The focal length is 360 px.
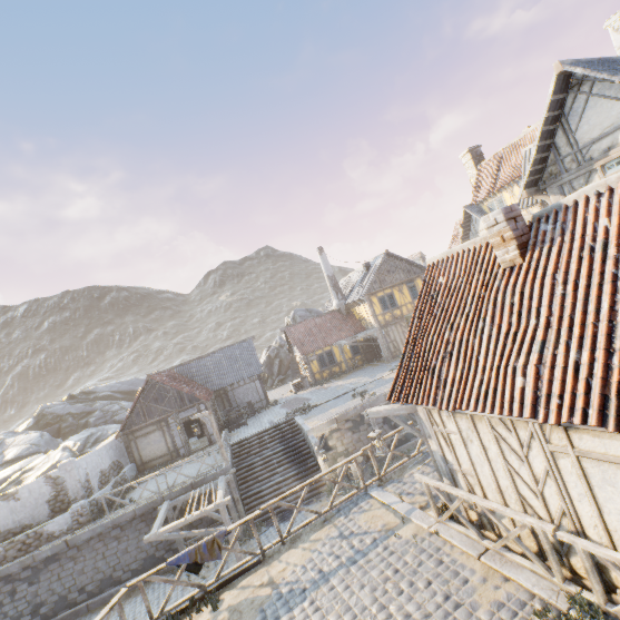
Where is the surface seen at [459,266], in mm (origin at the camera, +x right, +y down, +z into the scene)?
(3772, -1109, 9103)

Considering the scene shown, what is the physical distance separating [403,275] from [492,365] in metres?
25.4

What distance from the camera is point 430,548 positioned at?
8.05 metres

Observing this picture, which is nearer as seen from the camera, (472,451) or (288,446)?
(472,451)

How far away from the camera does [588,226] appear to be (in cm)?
633

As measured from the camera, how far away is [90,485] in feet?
63.4

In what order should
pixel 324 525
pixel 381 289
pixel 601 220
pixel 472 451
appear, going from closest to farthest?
pixel 601 220 → pixel 472 451 → pixel 324 525 → pixel 381 289

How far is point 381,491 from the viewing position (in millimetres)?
10915

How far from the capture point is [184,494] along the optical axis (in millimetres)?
18297

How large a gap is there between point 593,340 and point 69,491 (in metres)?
22.7

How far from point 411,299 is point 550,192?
64.5 ft

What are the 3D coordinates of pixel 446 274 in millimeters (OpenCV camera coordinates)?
(3583, -944, 9424)

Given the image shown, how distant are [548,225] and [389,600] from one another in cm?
799

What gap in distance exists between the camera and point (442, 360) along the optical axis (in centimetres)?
809

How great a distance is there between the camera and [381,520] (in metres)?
9.64

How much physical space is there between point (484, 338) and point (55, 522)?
2102 centimetres

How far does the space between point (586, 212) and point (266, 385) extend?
37111mm

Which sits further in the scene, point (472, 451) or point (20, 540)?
point (20, 540)

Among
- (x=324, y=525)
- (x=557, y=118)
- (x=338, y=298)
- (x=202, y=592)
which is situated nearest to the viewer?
(x=202, y=592)

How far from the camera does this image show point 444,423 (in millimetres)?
7787

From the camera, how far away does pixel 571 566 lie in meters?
6.11

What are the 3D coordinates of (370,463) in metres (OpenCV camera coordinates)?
(3.27, 8.45, 19.97)

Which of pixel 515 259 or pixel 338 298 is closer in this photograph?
pixel 515 259
